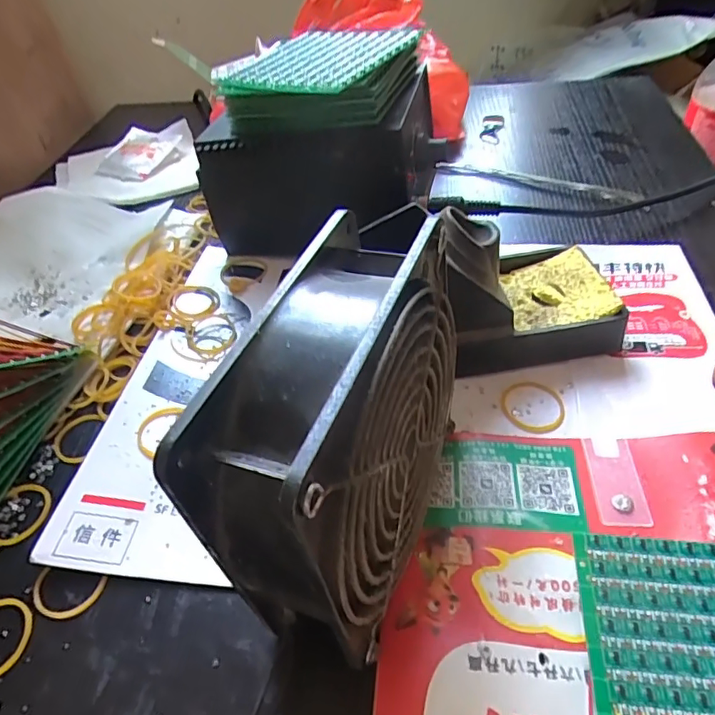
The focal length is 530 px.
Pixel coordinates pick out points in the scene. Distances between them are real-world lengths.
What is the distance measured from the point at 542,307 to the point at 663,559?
0.139 metres

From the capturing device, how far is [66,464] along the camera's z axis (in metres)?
0.274

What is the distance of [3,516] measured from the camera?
0.834 feet

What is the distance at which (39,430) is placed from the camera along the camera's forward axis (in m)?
0.282

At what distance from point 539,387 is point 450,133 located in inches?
11.40

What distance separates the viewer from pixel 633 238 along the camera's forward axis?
368 millimetres

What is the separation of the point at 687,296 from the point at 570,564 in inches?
7.51

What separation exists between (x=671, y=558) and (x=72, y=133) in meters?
0.600

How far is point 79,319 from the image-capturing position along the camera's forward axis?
341mm

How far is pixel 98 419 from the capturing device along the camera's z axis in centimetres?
29.2

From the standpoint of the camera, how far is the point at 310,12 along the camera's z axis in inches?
23.36

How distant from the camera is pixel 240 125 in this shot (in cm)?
32.7

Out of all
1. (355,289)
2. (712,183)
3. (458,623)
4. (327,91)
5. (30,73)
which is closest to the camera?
(355,289)

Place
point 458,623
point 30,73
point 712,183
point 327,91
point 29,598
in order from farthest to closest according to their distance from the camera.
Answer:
point 30,73, point 712,183, point 327,91, point 29,598, point 458,623

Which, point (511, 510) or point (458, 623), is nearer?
point (458, 623)

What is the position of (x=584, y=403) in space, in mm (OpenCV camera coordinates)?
(115, 23, 270)

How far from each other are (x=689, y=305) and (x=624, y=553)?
17.5 centimetres

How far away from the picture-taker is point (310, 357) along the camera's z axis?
0.479ft

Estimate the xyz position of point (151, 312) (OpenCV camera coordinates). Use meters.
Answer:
(-0.132, -0.029, 0.341)

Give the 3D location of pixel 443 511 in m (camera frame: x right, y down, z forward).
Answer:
(0.038, 0.068, 0.234)

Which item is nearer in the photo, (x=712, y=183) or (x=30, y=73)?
(x=712, y=183)

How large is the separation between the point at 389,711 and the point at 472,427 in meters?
0.128

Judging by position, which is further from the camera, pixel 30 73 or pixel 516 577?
pixel 30 73
